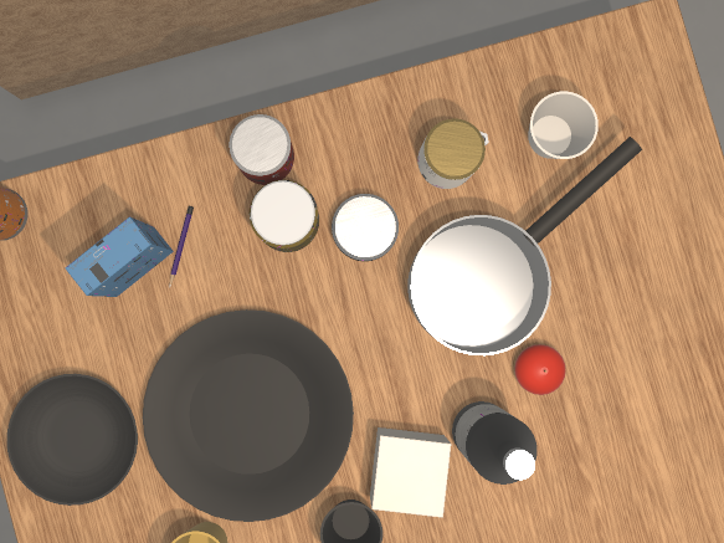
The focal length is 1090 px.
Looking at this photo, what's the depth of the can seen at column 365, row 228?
1.38 m.

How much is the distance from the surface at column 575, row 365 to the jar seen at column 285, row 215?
0.43 m.

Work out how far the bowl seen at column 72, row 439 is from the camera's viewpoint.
1.39 m.

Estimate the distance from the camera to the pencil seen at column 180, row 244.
1.40 m.

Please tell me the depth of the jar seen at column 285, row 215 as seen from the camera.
1.28 m.

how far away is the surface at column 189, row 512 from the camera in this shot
1.39 m.

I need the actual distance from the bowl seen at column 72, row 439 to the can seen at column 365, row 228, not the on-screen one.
0.46 m.

